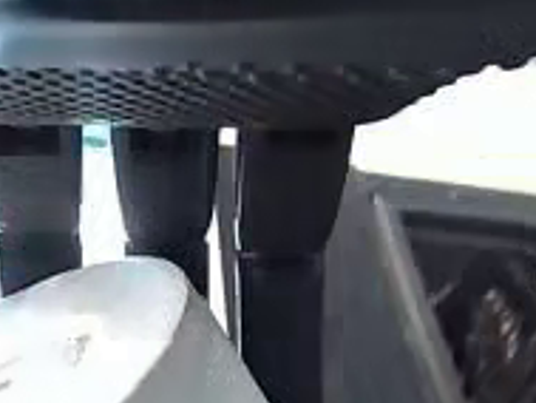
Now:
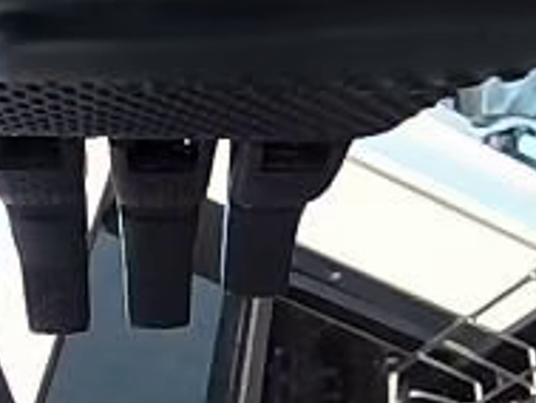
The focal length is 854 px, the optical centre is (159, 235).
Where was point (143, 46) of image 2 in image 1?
on the gripper
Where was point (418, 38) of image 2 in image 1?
on the gripper
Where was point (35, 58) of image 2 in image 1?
on the gripper
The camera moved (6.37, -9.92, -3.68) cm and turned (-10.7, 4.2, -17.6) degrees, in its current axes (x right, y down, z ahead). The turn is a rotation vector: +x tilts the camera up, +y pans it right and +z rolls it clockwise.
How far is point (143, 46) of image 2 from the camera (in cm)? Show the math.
Match in image 1: it moves with the camera, so can't triangulate
Estimated depth ≈ 6.2 cm
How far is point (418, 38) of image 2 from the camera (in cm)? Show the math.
Match in image 1: it moves with the camera, so can't triangulate
Estimated depth ≈ 6.4 cm
